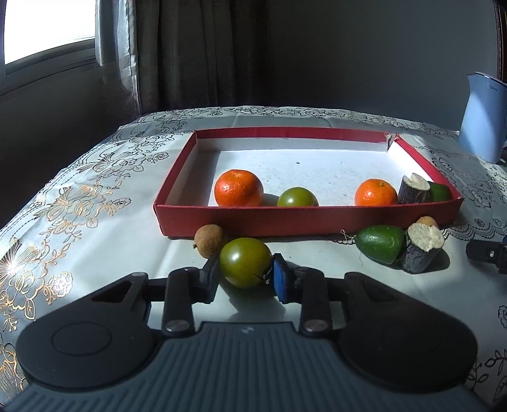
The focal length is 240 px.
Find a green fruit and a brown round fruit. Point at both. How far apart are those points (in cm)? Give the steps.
Green fruit: at (245, 258), depth ≈ 13.2 cm
Brown round fruit: at (210, 238), depth ≈ 16.5 cm
Difference across the image ≈ 2.6 cm
Depth difference = 16.5 - 13.2 = 3.3 cm
Total distance = √(difference across the image² + depth difference²) = √(2.6² + 3.3²) = 4.2 cm
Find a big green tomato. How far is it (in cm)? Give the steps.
Position in the image: (294, 196)
Opposite edges: (279, 196), (315, 196)
Apparent size = 315 - 279 = 36 px
Physical size ≈ 3.0 cm
Depth = focal length × physical size / apparent size = 240 × 3.0 / 36 = 20.0 cm
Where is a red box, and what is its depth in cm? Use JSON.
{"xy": [340, 156], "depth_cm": 31.6}
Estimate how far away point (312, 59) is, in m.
1.061
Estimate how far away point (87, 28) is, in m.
0.487
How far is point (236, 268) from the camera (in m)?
0.131
